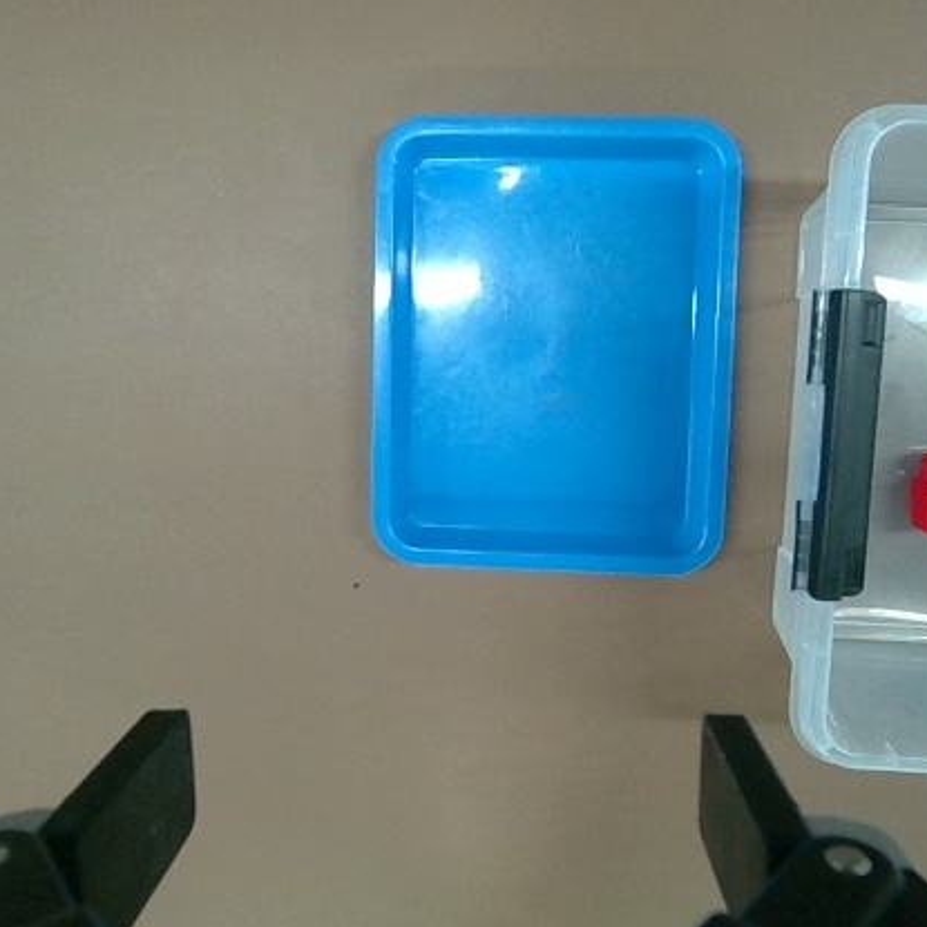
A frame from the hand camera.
Prompt: Tell me the width of the blue tray in the real world. Report lengths in centimeters.
Response: 26.6 centimeters

